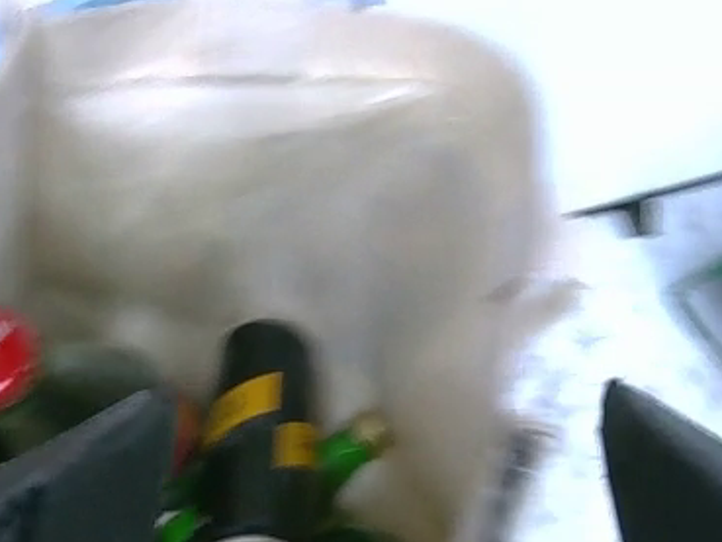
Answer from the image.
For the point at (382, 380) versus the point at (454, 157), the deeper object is the point at (382, 380).
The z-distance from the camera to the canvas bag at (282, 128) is 30 cm.
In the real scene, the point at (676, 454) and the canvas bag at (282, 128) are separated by 22 cm, point to point.
